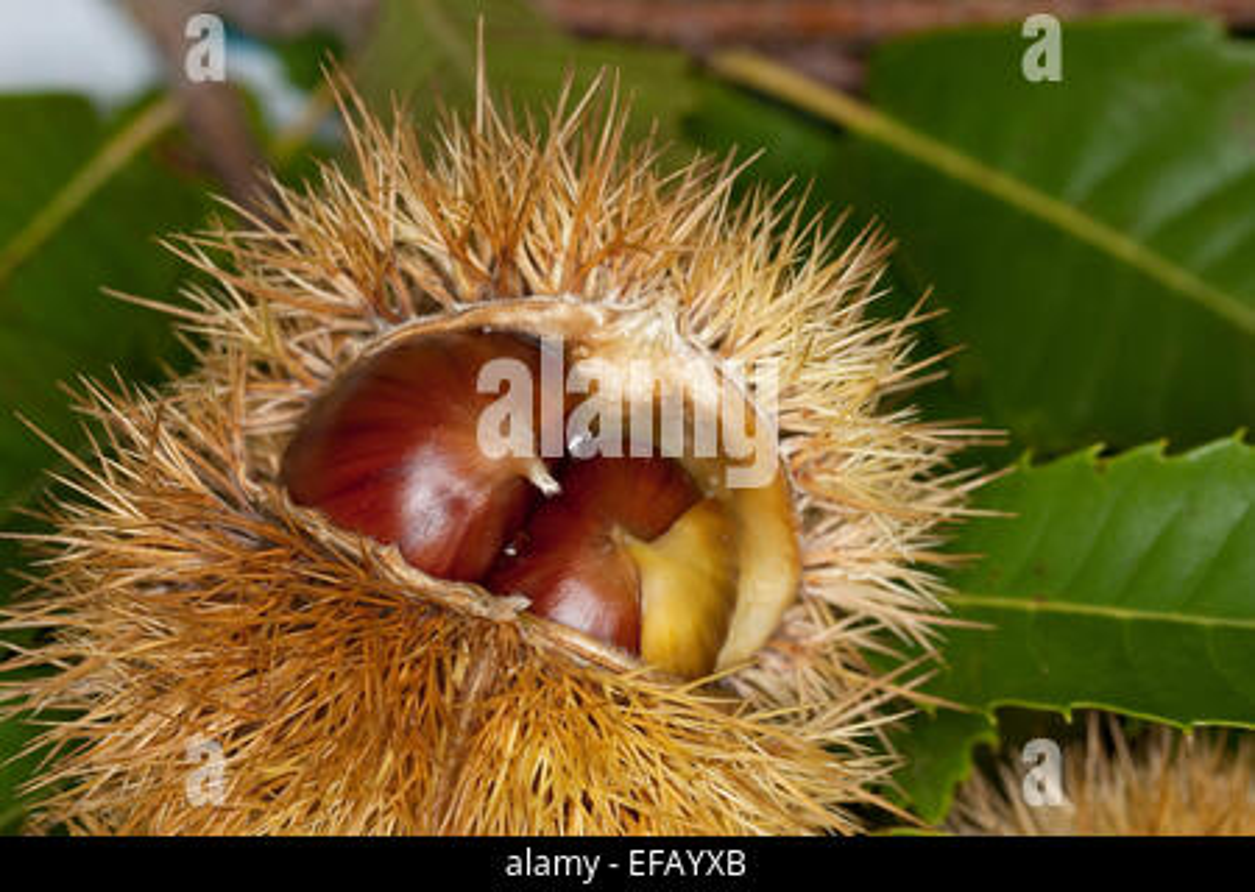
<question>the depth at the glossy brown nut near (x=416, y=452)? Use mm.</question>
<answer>approx. 199 mm</answer>
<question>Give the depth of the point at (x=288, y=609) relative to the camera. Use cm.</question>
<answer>approx. 19.8 cm</answer>
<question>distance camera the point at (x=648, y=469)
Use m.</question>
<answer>approx. 0.211 m</answer>
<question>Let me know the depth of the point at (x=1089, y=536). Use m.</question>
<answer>approx. 0.225 m</answer>
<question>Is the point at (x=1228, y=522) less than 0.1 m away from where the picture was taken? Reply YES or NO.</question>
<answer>NO</answer>
